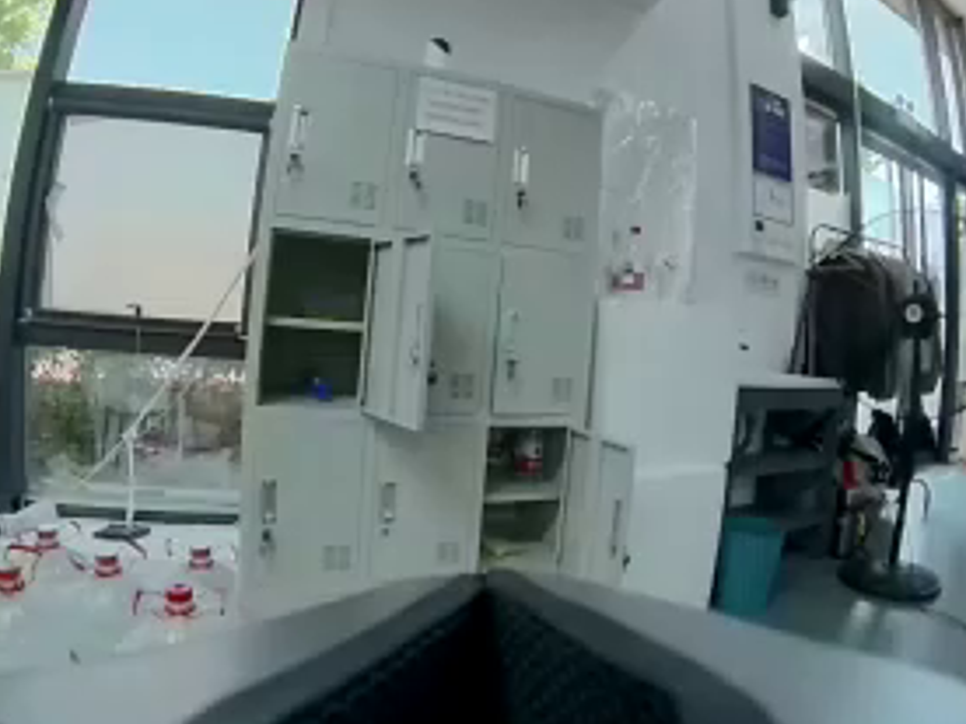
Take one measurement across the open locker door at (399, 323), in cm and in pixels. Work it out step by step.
Real size ≈ 40.5 cm
Endpoints: (394, 424), (404, 242)
Size in pixels = √((404 - 394)² + (424 - 242)²) = 182 px
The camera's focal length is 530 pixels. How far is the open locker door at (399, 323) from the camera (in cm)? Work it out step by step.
Depth = focal length × real size / size in pixels = 530 × 40.5 / 182 = 117.9 cm
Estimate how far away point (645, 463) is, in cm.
145.0
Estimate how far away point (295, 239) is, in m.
1.312
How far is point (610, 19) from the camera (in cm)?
200.5
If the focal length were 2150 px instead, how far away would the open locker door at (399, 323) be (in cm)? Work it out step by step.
Depth = focal length × real size / size in pixels = 2150 × 40.5 / 182 = 478.4 cm
